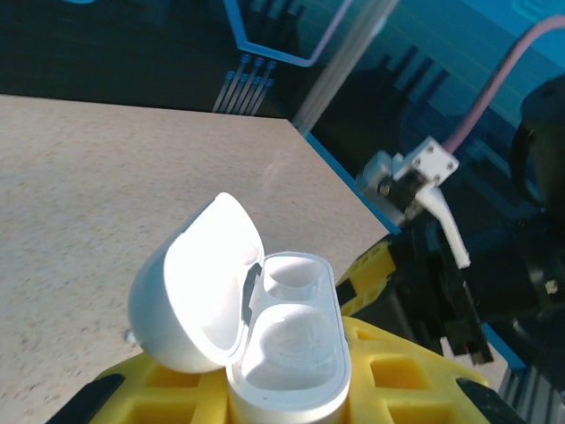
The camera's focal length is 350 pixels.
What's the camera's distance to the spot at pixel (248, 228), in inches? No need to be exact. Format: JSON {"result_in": 4}
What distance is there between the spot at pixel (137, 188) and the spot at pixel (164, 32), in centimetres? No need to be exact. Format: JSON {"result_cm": 26}
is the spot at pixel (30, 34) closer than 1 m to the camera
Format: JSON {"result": true}
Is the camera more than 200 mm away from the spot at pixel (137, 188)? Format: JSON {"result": true}
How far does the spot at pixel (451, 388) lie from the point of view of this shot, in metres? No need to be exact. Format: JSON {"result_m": 0.06}
